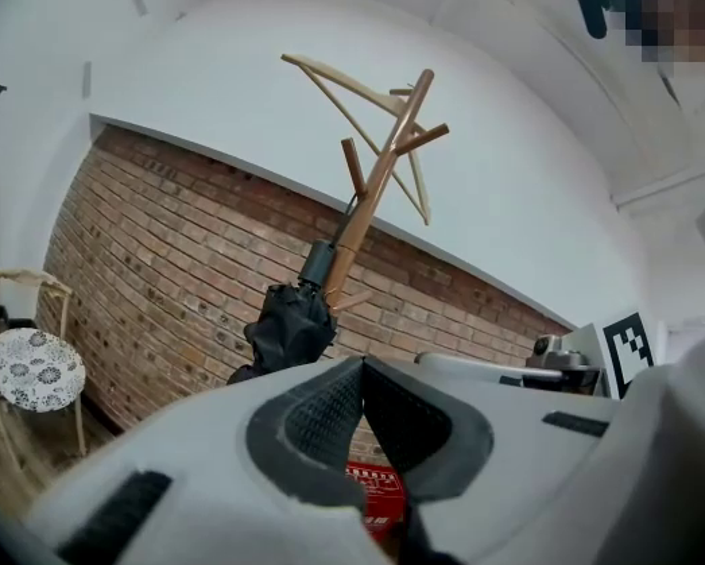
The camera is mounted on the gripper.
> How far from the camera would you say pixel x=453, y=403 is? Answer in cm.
6.7 cm.
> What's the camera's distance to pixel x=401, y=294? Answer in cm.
76.5 cm.
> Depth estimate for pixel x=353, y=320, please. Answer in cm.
73.8 cm.
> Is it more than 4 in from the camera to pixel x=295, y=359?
Yes.
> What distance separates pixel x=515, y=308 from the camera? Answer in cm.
85.2 cm.
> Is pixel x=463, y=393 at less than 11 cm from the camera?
Yes.
